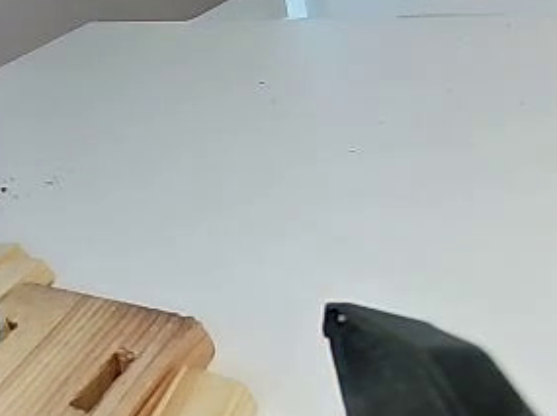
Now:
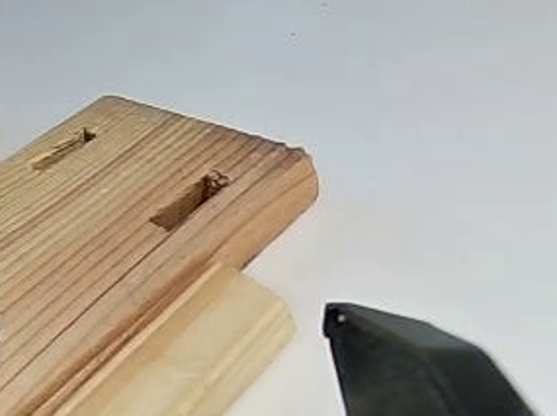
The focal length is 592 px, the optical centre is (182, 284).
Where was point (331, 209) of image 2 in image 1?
hidden
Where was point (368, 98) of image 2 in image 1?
[424, 217]
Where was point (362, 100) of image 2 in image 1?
[418, 219]
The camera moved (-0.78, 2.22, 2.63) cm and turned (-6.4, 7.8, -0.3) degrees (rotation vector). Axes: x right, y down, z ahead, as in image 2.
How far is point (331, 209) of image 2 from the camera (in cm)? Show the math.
Same point in image 1: hidden, so can't triangulate
Estimated depth ≈ 23.9 cm
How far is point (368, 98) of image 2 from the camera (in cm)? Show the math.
Same point in image 1: (424, 217)
Lens distortion: small
With the camera's turn undone = (424, 217) rotated by (6.4, -7.8, 0.3) degrees = (338, 154)
Shift in y = 154 − 98 = 56 px
Pixels from centre = 154 − 284 = -130 px
Depth = (focal length × move down − pixels from centre × move ahead) ÷ shift = (592 × 2.22 − (-130) × 2.63) ÷ 56 = (1314.24 − (-341.9)) ÷ 56 = 1656.14 ÷ 56 = 29.6 cm
